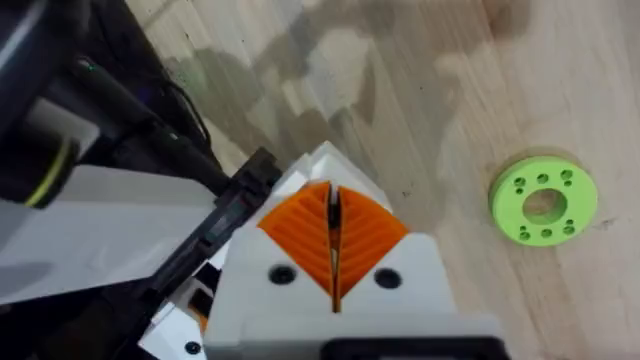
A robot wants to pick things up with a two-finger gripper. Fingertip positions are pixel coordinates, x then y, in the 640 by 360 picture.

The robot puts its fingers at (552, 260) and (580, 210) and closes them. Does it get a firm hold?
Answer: No

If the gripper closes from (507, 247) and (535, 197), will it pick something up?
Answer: Yes

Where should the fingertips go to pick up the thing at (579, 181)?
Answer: [[532, 207], [562, 130]]

